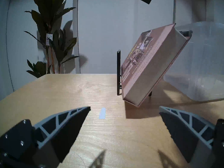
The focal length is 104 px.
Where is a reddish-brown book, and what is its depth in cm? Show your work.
Pixel: (146, 65)
Opposite edges: (122, 96), (174, 24)
Size in pixels = √((174 - 122)² + (96 - 24)²) = 89 px
Physical size ≈ 17.0 cm
Distance from the camera = focal length × physical size / size in pixels = 104 × 17.0 / 89 = 19.9 cm
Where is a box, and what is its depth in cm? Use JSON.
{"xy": [213, 62], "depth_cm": 24.8}
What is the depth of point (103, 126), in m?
0.206
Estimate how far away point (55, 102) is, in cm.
28.0
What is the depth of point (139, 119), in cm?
22.7
